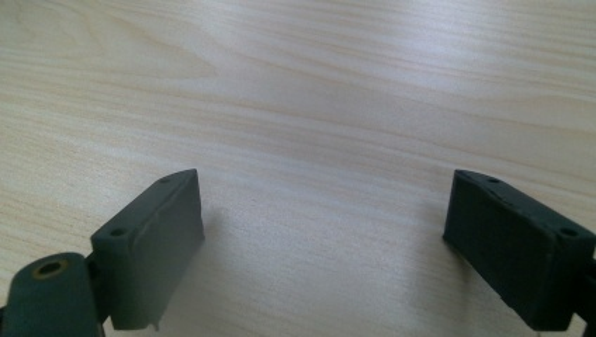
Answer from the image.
### Looking at this photo, what's the depth of the counter @ 316,106?
Approximately 12.8 cm.

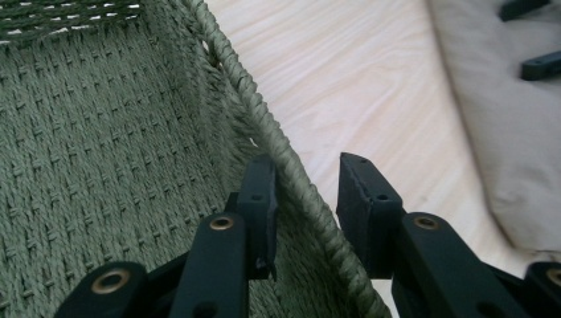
### Looking at this photo, what's the depth of pixel 490,97?
Approximately 24.6 cm.

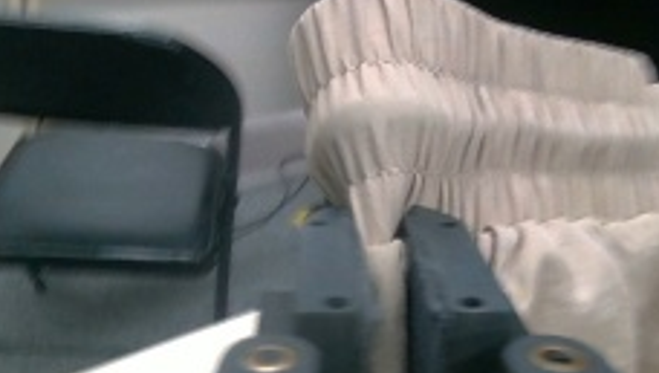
### Looking at this photo, what's the depth of pixel 267,157?
Approximately 199.1 cm.

